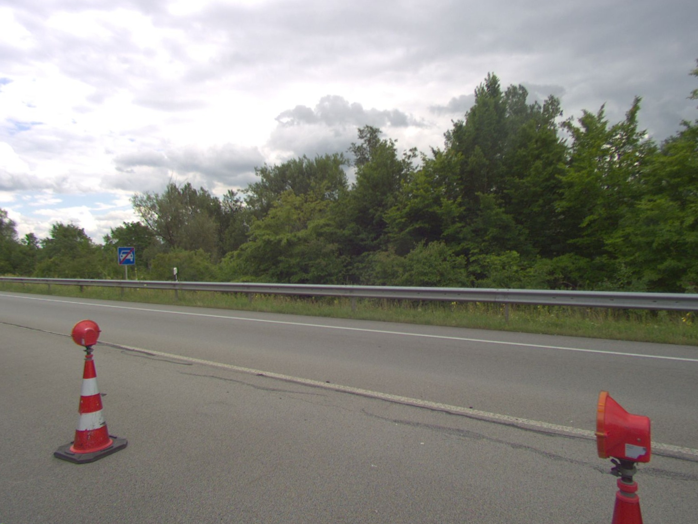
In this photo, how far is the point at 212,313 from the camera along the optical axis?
43.3 ft

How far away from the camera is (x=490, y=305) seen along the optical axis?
1197 centimetres

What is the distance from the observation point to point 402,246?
62.7 feet

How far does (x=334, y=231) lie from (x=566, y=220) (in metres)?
8.78

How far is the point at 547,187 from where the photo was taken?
1700 cm

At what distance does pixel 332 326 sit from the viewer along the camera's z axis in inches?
411

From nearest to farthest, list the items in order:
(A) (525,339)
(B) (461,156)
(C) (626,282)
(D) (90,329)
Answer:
(A) (525,339) < (D) (90,329) < (C) (626,282) < (B) (461,156)

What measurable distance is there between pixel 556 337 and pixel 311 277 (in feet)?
35.0

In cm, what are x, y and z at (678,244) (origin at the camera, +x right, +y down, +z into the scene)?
(878, -47, 1284)

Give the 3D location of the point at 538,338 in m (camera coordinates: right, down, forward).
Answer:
(3.40, 1.34, 8.53)

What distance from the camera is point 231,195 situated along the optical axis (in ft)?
251

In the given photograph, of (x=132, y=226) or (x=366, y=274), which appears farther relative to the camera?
(x=132, y=226)

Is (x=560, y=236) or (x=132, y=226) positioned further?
(x=132, y=226)

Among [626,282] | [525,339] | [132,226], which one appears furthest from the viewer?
[132,226]

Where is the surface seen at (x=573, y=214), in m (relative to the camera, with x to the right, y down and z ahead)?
(8.00, -1.66, 16.93)

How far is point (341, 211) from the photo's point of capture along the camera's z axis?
2094 cm

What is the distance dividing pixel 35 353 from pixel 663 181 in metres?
16.5

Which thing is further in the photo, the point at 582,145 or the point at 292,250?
the point at 292,250

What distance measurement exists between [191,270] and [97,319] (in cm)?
1238

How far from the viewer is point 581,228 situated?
55.4 feet

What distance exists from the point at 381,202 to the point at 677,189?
10137mm

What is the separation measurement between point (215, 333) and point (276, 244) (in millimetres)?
9880

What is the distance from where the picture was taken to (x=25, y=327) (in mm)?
10872
